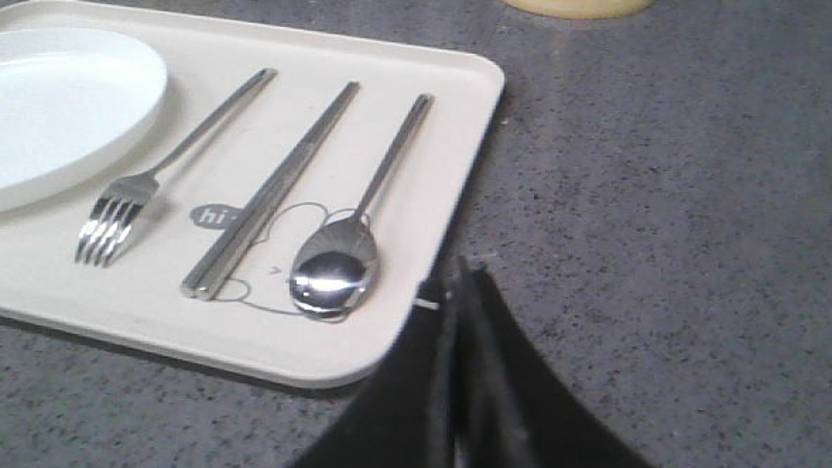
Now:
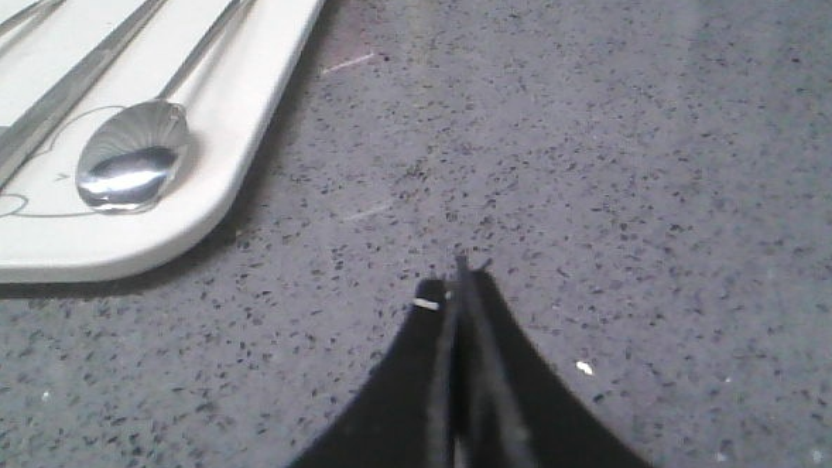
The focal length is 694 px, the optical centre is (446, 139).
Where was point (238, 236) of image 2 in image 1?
hidden
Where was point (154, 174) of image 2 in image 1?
[347, 285]
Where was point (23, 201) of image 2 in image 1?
[247, 289]
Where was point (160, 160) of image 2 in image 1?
[352, 272]
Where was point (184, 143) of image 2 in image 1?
[371, 258]
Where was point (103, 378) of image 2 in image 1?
out of view
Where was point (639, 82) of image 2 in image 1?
[758, 277]
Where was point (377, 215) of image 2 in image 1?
hidden
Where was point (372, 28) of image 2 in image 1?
[526, 158]
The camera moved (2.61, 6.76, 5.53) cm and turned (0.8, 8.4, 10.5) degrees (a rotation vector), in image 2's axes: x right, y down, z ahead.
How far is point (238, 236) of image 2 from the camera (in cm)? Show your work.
Match in image 1: hidden, so can't triangulate
Estimated depth ≈ 21.8 cm
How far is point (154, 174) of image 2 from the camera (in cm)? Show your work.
Match in image 1: (347, 285)
Lens distortion: small
With the camera's turn undone = (347, 285) rotated by (-0.8, -8.4, -10.5) degrees = (271, 325)
Disparity in y = 325 - 174 = 151 px
Pixels from centre = 325 - 139 = 186 px
Depth = (focal length × move down - pixels from centre × move ahead) / disparity = (694 × 6.76 - 186 × 5.53) / 151 = (4691.44 - 1028.58) / 151 = 3662.86 / 151 = 24.3 cm
